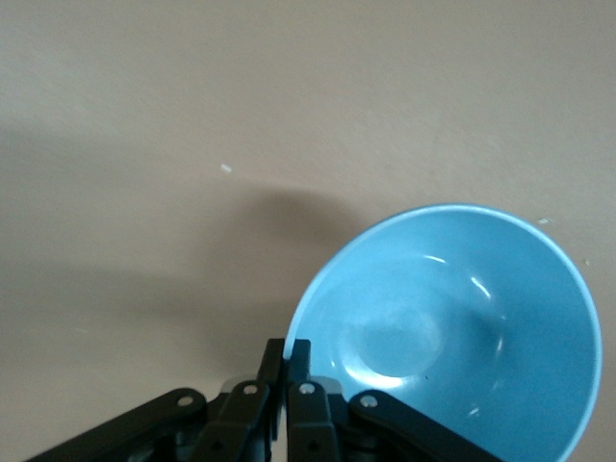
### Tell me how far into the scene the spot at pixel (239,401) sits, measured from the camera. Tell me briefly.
11.2 cm, roughly.

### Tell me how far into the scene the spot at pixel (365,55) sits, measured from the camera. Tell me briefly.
22.9 cm, roughly.

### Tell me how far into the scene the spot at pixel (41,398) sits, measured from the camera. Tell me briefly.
23.6 cm, roughly.

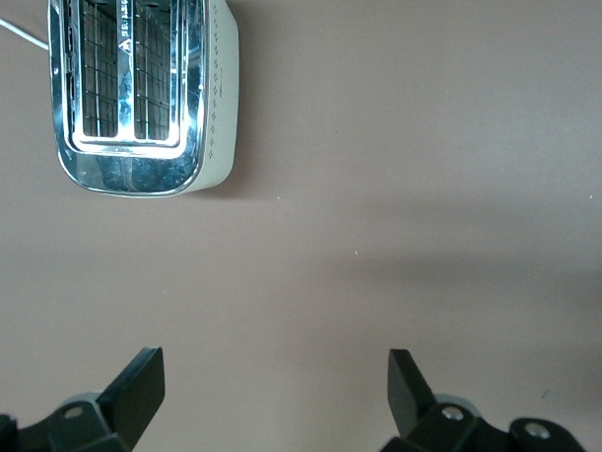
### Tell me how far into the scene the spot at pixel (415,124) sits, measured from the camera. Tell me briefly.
53.6 cm, roughly.

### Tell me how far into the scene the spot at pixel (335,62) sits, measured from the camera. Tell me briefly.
52.6 cm, roughly.

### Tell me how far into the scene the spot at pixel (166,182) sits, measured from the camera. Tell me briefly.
38.3 cm, roughly.

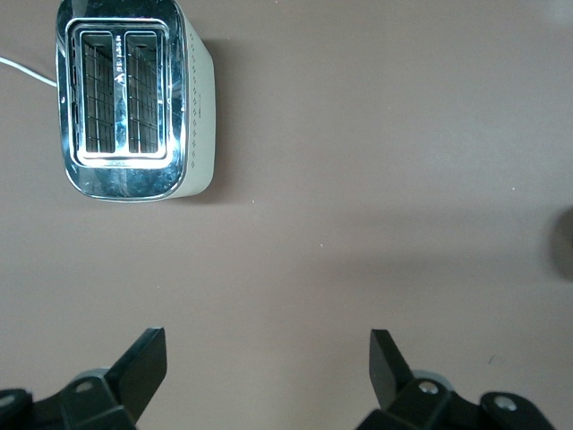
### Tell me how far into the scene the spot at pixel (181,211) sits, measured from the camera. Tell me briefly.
60.0 cm, roughly.

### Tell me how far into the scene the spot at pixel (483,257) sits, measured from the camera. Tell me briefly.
60.6 cm, roughly.

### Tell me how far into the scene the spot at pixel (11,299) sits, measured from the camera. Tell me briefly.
61.9 cm, roughly.

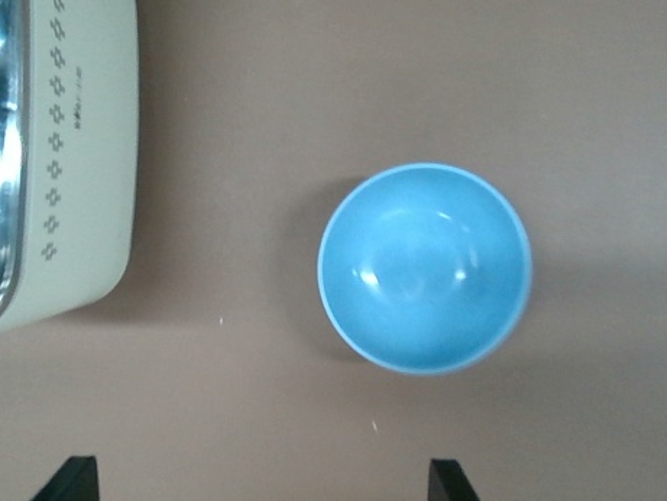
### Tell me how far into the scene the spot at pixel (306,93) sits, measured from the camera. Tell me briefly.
41.0 cm, roughly.

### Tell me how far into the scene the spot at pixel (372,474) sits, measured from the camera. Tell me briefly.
42.3 cm, roughly.

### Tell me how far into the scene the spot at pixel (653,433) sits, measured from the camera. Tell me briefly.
42.8 cm, roughly.

